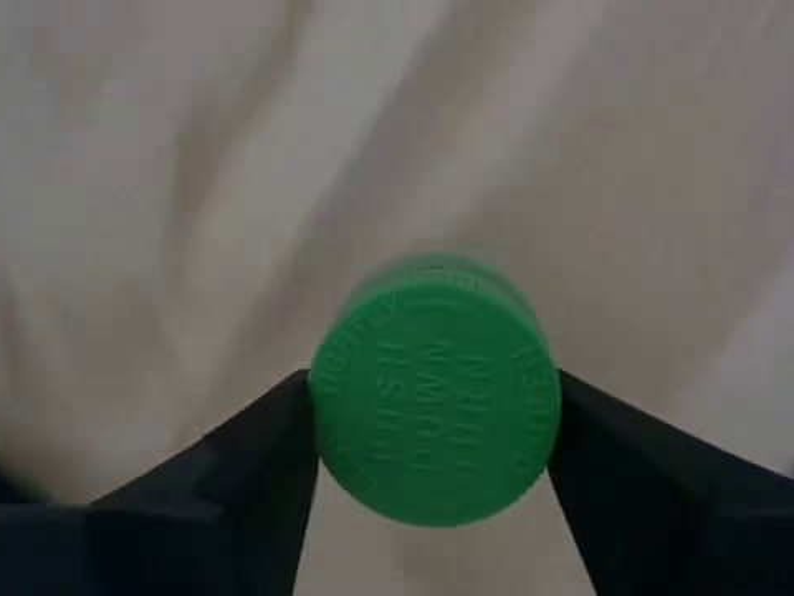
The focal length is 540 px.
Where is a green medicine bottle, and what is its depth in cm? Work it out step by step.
Location: (437, 411)
Endpoints: (317, 447), (546, 343)
Apparent size = sqrt((546 - 317)**2 + (447 - 343)**2) = 252 px
Actual size ~ 4.3 cm
Distance from the camera = focal length * actual size / apparent size = 540 * 4.3 / 252 = 9.2 cm
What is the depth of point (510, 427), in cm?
8.9
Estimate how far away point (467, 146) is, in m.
0.180
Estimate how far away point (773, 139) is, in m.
0.169
